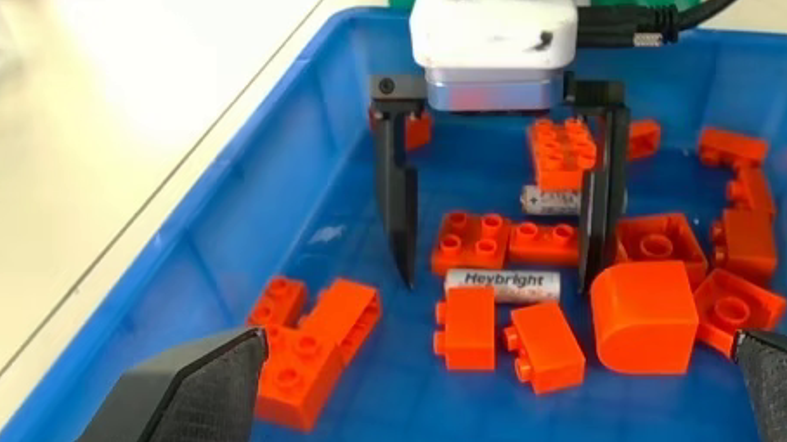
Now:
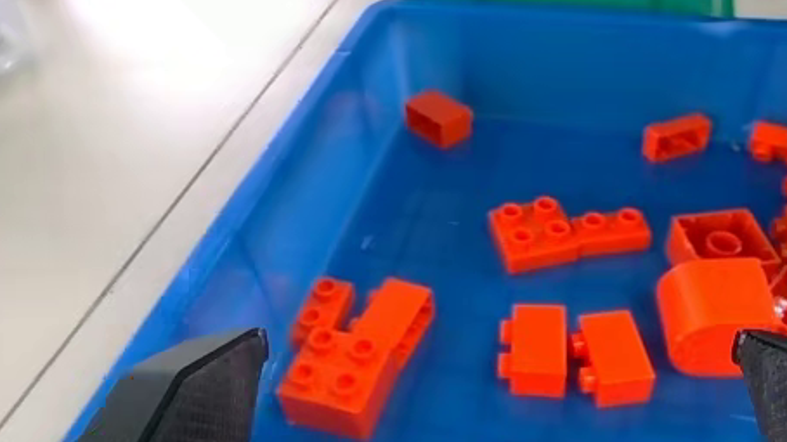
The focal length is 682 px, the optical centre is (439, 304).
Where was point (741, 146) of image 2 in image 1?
[690, 151]
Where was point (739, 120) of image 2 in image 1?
[689, 126]
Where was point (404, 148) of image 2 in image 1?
[367, 152]
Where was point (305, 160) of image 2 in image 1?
[261, 164]
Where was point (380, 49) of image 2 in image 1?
[343, 57]
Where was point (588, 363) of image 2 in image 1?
[522, 354]
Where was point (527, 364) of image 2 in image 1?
[462, 360]
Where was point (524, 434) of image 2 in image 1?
[457, 426]
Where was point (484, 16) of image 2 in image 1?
hidden
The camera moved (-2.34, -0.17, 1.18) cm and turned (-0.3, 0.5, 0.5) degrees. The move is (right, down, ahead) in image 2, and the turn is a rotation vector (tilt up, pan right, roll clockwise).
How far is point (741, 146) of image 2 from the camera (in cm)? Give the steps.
Match in image 1: (690, 151)
Lens distortion: small
Corrected for the turn = (690, 151) rotated by (0.3, -0.5, -0.5) degrees = (682, 146)
Disparity in x = 682 - 741 = -59 px
Pixels from centre = 682 - 439 = 243 px
Depth = (focal length * move right - pixels from centre * move ahead) / disparity = (682 * (-2.34) - 243 * 1.18) / (-59) = (-1595.88 - 286.74) / (-59) = -1882.62 / (-59) = 31.9 cm
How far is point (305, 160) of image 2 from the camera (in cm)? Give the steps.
Match in image 1: (261, 164)
Lens distortion: small
Corrected for the turn = (261, 164) rotated by (0.3, -0.5, -0.5) degrees = (253, 162)
Disparity in x = 253 - 305 = -52 px
Pixels from centre = 253 - 439 = -186 px
Depth = (focal length * move right - pixels from centre * move ahead) / disparity = (682 * (-2.34) - (-186) * 1.18) / (-52) = (-1595.88 - (-219.48)) / (-52) = -1376.4 / (-52) = 26.5 cm
